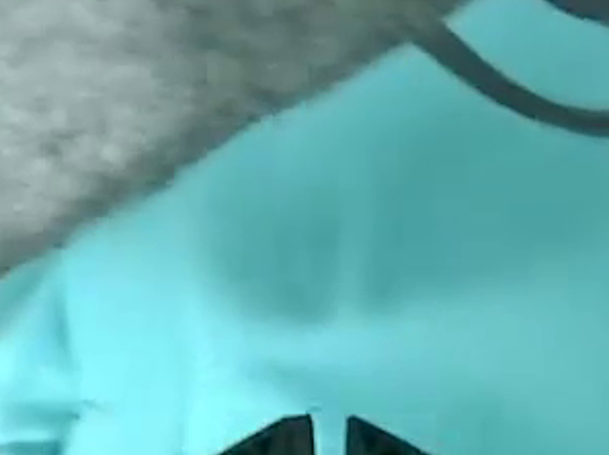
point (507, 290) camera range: 5.8 in
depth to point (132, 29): 5.9 in
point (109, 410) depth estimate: 6.1 in
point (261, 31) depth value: 5.9 in
